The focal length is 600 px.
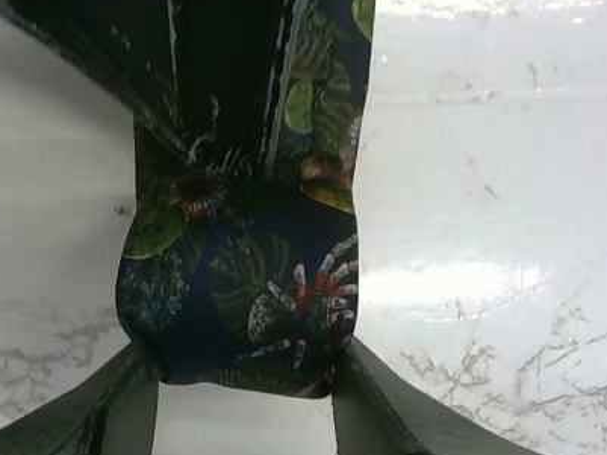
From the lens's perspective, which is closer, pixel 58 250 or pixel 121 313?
pixel 121 313

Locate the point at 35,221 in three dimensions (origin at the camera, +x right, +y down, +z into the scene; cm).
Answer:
(-8.0, -0.2, 17.2)

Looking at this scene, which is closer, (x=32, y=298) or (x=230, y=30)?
(x=230, y=30)

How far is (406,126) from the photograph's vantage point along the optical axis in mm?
181

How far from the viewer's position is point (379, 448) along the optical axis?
0.094m

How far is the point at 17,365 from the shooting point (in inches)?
6.99

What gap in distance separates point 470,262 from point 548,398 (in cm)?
5.6

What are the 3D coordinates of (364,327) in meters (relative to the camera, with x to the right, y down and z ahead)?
(0.019, 0.032, 0.189)

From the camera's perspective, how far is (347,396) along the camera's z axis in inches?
4.85

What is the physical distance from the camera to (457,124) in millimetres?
183

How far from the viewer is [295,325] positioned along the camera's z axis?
0.130 meters

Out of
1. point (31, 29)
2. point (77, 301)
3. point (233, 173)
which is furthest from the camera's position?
point (77, 301)

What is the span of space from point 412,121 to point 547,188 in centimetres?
4.7

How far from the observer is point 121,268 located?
0.432 feet

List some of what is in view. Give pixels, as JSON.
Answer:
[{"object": "tie", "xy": [242, 274]}]

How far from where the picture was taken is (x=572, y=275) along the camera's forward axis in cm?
19.4

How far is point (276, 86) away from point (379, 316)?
86 millimetres

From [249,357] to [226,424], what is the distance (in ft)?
0.223
